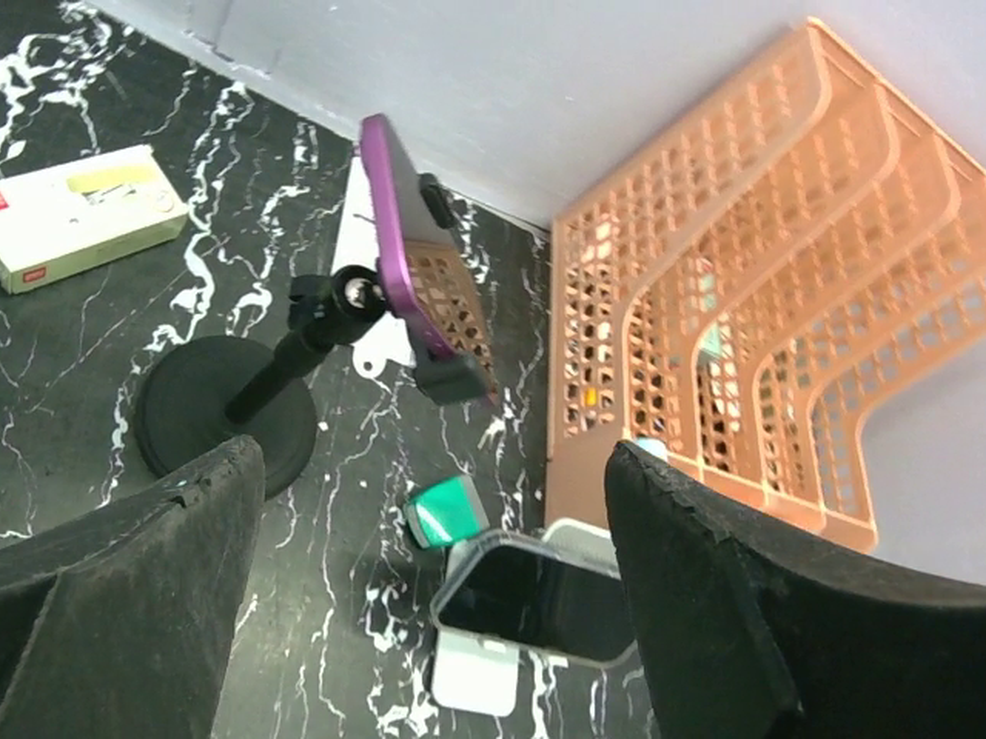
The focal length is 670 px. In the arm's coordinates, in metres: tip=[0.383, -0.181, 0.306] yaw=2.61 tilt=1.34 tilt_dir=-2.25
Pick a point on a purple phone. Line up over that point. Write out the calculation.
Purple phone: at (429, 285)
Going straight down, the gripper lands at: (167, 586)
Error right in the picture ≈ 0.024 m
Error up in the picture ≈ 0.074 m
Picture right, in the arm's axes = (cos(yaw), sin(yaw)) = (cos(2.61), sin(2.61)) = (-0.862, 0.507)
Picture up, in the arm's axes = (-sin(yaw), cos(yaw)) = (-0.507, -0.862)
Move = error right * picture right + error up * picture up = 0.024 * (-0.862, 0.507) + 0.074 * (-0.507, -0.862) = (-0.058, -0.052) m
Goal = tip + move = (0.383, -0.181) + (-0.058, -0.052) = (0.325, -0.233) m
Distance to move = sqrt((-0.058)^2 + (-0.052)^2) = 0.078 m
Lined up already (within 0.02 m)? 0.078 >= 0.02, so no
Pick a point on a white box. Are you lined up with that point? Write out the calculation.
White box: at (57, 219)
Going straight down, the gripper lands at: (167, 586)
Error right in the picture ≈ -0.098 m
Error up in the picture ≈ 0.193 m
Picture right, in the arm's axes = (cos(yaw), sin(yaw)) = (cos(2.61), sin(2.61)) = (-0.862, 0.507)
Picture up, in the arm's axes = (-sin(yaw), cos(yaw)) = (-0.507, -0.862)
Move = error right * picture right + error up * picture up = -0.098 * (-0.862, 0.507) + 0.193 * (-0.507, -0.862) = (-0.013, -0.216) m
Goal = tip + move = (0.383, -0.181) + (-0.013, -0.216) = (0.370, -0.397) m
Distance to move = sqrt((-0.013)^2 + (-0.216)^2) = 0.216 m
Lined up (within 0.02 m)? 0.216 >= 0.02, so no
